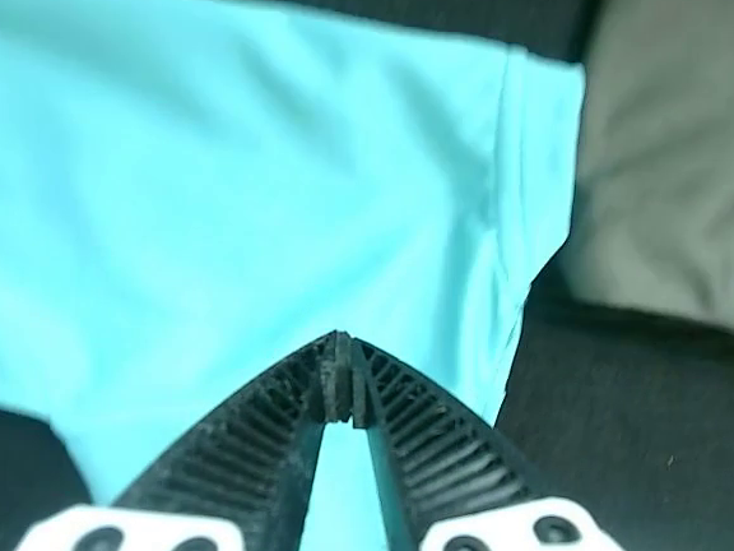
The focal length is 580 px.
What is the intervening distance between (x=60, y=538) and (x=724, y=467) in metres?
0.232

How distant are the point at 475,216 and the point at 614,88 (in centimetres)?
6.7

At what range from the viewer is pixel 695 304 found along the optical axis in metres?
0.189

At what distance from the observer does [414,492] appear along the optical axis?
0.087 metres

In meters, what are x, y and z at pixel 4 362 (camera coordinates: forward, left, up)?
(0.210, 0.130, -0.031)

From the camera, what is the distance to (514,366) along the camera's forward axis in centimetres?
21.7

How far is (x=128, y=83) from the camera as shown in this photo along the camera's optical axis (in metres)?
0.205

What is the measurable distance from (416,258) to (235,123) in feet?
0.267

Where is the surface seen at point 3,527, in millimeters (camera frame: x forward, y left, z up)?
(218, 135, -94)

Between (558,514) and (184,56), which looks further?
(184,56)

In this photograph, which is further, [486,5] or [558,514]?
[486,5]

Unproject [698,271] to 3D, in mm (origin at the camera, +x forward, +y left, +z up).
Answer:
(192, -110, 2)

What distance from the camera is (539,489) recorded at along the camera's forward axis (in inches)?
3.42

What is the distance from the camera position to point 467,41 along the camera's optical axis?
207mm

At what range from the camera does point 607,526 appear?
0.729 feet

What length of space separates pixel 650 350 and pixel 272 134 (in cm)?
16.2

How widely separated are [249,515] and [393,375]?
44mm

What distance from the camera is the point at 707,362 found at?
0.720 feet

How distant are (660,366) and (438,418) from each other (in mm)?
152

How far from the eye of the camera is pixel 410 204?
21.1 cm
